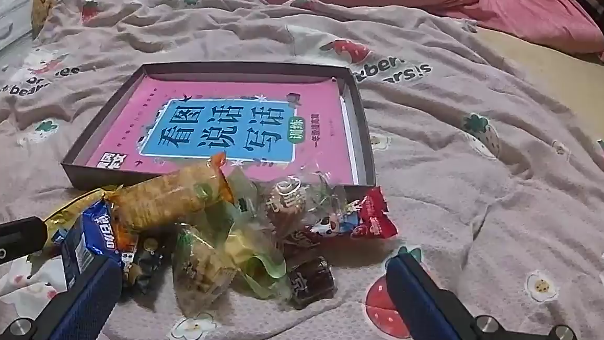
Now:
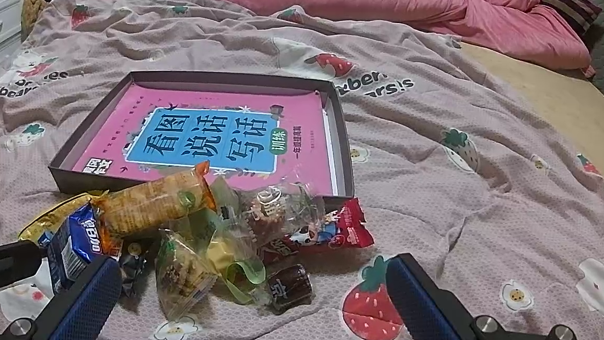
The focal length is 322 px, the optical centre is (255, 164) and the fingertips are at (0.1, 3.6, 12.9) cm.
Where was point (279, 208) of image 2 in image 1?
[299, 199]
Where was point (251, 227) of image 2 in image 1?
[270, 219]
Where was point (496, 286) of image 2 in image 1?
[521, 277]
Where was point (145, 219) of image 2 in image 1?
[161, 214]
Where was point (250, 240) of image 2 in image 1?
[270, 232]
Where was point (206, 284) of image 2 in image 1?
[225, 280]
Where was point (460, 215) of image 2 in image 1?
[483, 203]
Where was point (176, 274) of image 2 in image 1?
[194, 270]
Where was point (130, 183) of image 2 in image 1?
[145, 177]
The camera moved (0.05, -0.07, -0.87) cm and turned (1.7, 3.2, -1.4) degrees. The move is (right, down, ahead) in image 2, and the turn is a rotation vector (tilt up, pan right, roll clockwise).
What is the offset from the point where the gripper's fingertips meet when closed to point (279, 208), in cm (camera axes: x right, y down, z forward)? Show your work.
Match in image 1: (299, 199)
Lens distortion: small
Corrected for the turn = (299, 199) rotated by (-1.7, -3.2, 1.4) degrees = (280, 209)
Parallax in x = 280 − 279 = 1 px, too small to triangulate
Depth by eye ≈ 22.8 cm
Right of the camera = (x − centre x) × depth ÷ focal length = (279 − 255) × 22.8 ÷ 322 = 1.7 cm
Down from the camera = (y − centre y) × depth ÷ focal length = (208 − 164) × 22.8 ÷ 322 = 3.1 cm
From the fingertips = (right, down, depth) − fingertips = (1.7, 3.1, 22.8) − (0.1, 3.6, 12.9) = (1.6, -0.5, 9.9) cm
Is that point where the fingertips would close? no
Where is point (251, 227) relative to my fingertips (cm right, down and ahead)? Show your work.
Match in image 1: (270, 219)
Lens distortion: small
Corrected for the turn = (270, 219) rotated by (-1.7, -3.2, 1.4) degrees = (251, 229)
Parallax in y = 229 − 227 = 2 px, too small to triangulate
Depth by eye ≈ 22.8 cm
Right of the camera = (x − centre x) × depth ÷ focal length = (251 − 255) × 22.8 ÷ 322 = -0.3 cm
Down from the camera = (y − centre y) × depth ÷ focal length = (227 − 164) × 22.8 ÷ 322 = 4.5 cm
From the fingertips = (right, down, depth) − fingertips = (-0.3, 4.5, 22.8) − (0.1, 3.6, 12.9) = (-0.4, 0.9, 9.9) cm
Is that point where the fingertips would close? no
